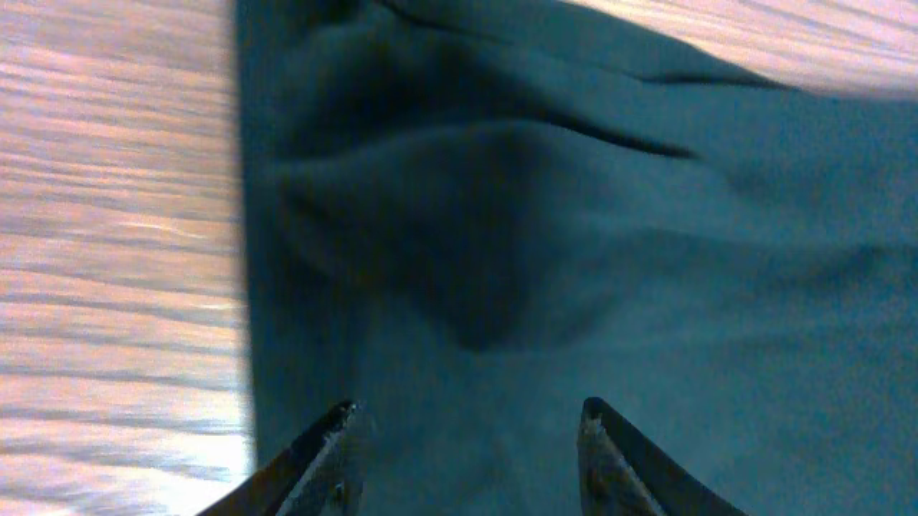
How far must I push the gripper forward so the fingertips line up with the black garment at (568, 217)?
83 millimeters

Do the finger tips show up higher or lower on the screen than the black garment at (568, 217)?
Lower

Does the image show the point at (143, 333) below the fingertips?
No

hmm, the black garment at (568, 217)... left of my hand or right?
Right

